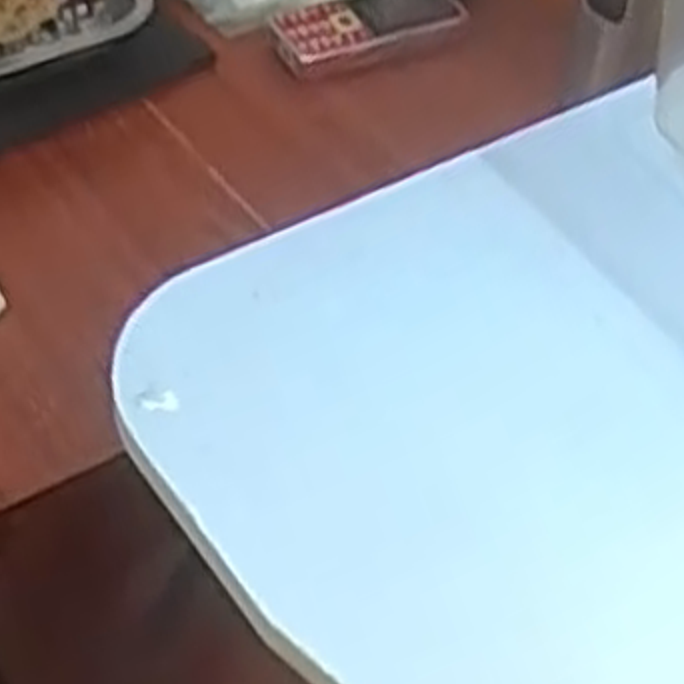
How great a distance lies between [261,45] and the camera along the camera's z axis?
0.88 metres

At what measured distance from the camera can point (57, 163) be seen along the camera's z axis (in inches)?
29.96

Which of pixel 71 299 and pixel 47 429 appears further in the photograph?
pixel 71 299

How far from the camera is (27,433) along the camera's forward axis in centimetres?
61.8

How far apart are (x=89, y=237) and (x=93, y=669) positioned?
0.38 m

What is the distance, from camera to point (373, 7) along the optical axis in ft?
2.97

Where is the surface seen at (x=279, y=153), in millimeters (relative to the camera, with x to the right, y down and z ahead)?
(-40, -120, 890)

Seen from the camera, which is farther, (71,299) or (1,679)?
(1,679)

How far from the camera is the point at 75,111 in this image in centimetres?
80.9

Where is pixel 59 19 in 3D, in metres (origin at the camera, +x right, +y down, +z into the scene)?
(-0.174, -0.198, 0.867)

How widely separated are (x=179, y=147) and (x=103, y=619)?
0.36 metres

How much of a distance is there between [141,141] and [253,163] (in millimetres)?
122

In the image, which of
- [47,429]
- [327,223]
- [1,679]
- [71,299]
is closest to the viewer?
[327,223]

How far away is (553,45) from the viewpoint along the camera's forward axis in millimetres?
918

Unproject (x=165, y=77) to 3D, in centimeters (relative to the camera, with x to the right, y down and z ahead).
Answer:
(-10.6, -15.8, 84.2)

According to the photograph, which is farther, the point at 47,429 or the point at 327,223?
the point at 47,429

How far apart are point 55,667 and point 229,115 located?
41.2 cm

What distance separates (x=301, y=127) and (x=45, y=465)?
13.94 inches

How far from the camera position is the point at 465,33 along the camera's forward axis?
89.8 centimetres

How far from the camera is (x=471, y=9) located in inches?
35.36

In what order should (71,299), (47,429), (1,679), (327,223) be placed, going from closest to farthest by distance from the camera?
1. (327,223)
2. (47,429)
3. (71,299)
4. (1,679)

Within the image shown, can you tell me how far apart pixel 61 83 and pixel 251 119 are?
0.417 feet

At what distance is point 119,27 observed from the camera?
81.3cm
